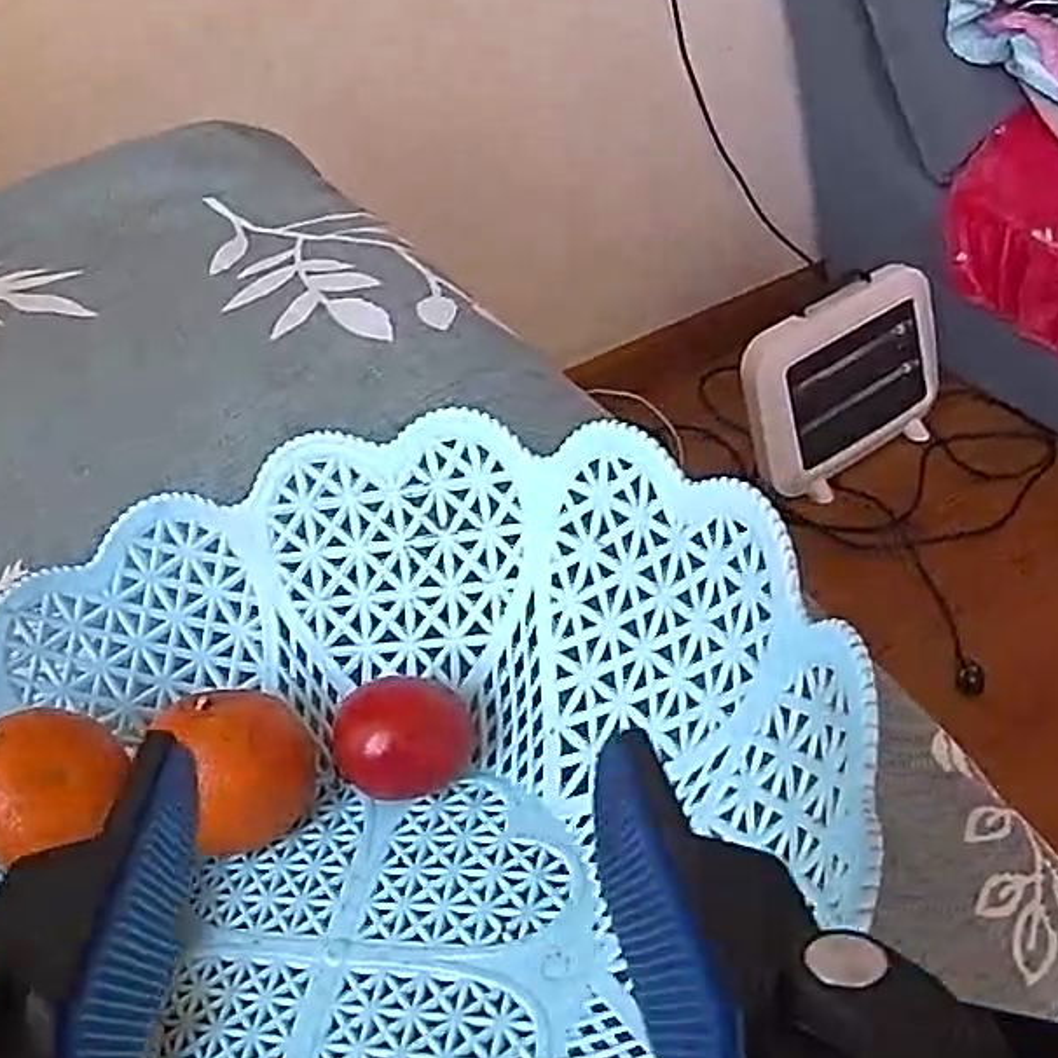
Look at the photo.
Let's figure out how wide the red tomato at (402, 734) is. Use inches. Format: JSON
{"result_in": 1.2}
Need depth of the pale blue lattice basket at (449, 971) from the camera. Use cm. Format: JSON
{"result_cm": 19.1}
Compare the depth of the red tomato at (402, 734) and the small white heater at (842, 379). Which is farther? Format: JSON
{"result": "small white heater"}
